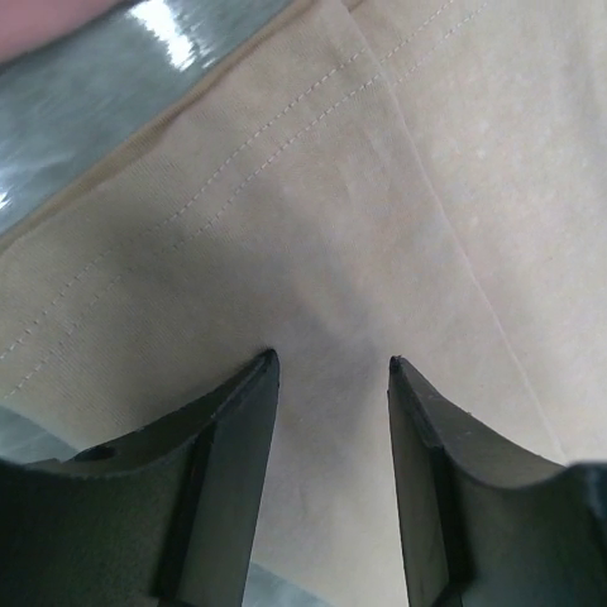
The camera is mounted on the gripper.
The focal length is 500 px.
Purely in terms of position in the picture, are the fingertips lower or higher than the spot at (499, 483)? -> Higher.
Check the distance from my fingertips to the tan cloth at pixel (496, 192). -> 7.9 cm.
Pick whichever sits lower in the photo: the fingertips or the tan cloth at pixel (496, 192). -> The fingertips.
